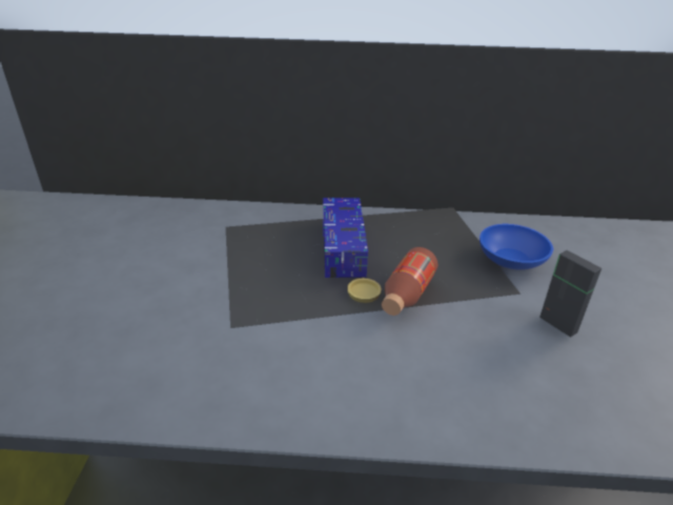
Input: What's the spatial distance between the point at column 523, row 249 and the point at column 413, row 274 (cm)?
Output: About 26.7 cm.
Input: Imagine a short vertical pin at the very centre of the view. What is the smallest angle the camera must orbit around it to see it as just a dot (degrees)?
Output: About 56°.
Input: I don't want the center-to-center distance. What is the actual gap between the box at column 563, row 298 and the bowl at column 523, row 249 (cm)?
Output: About 8.3 cm.
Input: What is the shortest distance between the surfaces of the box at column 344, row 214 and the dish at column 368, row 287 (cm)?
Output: About 1.5 cm.
